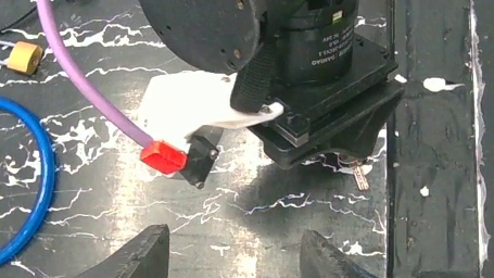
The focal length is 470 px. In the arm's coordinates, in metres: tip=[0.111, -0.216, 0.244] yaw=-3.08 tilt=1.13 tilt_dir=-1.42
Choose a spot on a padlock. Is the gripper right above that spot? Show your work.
Padlock: pixel (25, 54)
Going straight down, the gripper lands at: (289, 273)
Gap right in the image: about -0.253 m
Gap up in the image: about 0.212 m
Image right, in the arm's axes = (cos(yaw), sin(yaw)) = (cos(-3.08), sin(-3.08)) = (-0.998, -0.062)
Image up, in the arm's axes = (-sin(yaw), cos(yaw)) = (0.062, -0.998)
Move = gap right * image right + gap up * image up = -0.253 * (-0.998, -0.062) + 0.212 * (0.062, -0.998) = (0.266, -0.196) m
Goal = tip + move = (0.111, -0.216) + (0.266, -0.196) = (0.377, -0.412) m
Length of the move = sqrt(0.266^2 + (-0.196)^2) = 0.330 m
Lined up (within 0.02 m)? 0.330 >= 0.02, so no
